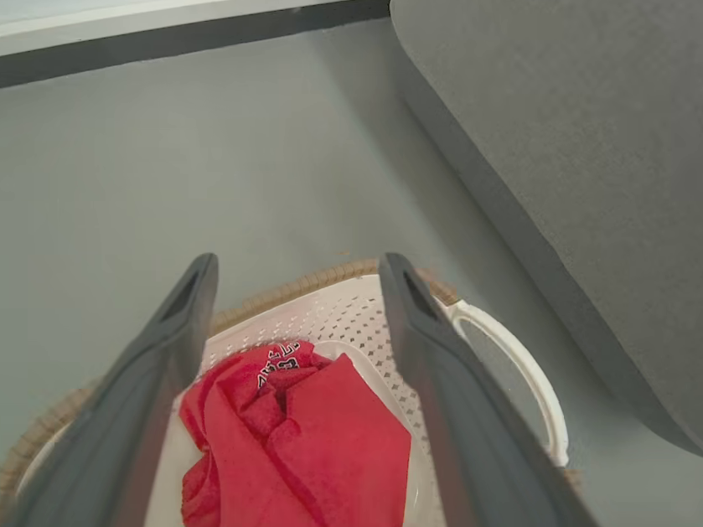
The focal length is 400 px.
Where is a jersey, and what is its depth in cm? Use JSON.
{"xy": [297, 444], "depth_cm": 27.3}
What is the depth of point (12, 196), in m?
0.389
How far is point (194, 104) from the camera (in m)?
0.485
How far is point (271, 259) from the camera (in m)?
0.432
